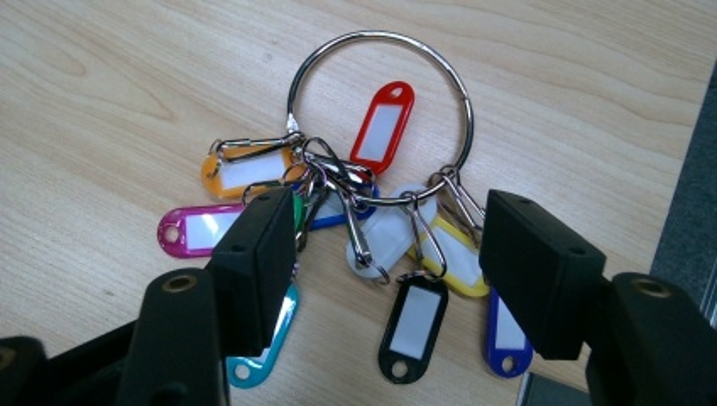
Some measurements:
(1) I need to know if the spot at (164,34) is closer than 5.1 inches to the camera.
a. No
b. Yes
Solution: a
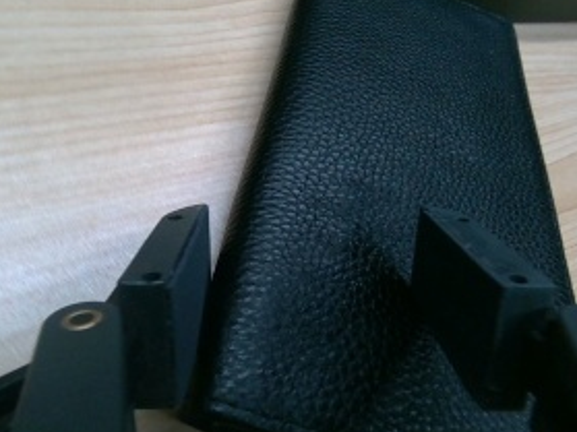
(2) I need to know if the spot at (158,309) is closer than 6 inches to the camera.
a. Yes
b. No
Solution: a
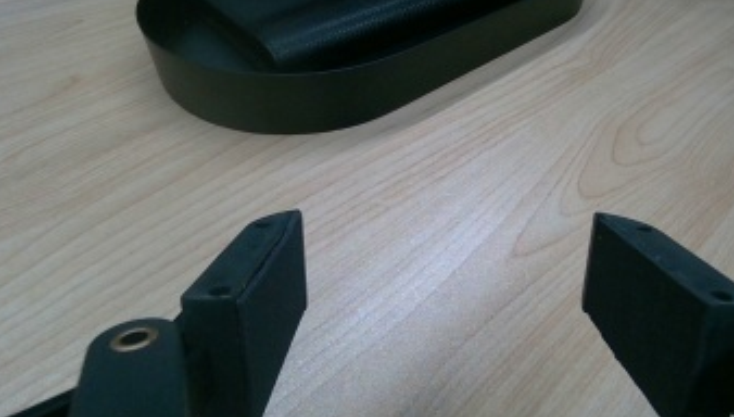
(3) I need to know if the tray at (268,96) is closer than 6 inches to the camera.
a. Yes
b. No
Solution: b
